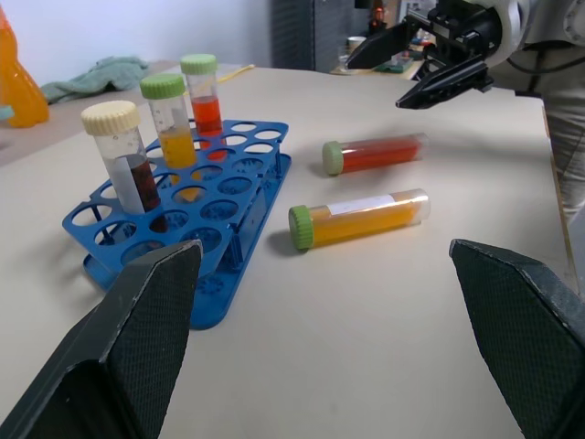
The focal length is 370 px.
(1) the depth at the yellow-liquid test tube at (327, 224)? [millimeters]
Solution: about 274 millimeters
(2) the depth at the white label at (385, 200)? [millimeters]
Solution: about 289 millimeters
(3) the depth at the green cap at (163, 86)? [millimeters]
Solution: about 272 millimeters
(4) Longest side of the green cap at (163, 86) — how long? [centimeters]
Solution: about 3 centimeters
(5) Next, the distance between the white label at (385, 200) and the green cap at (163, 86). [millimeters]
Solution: about 192 millimeters
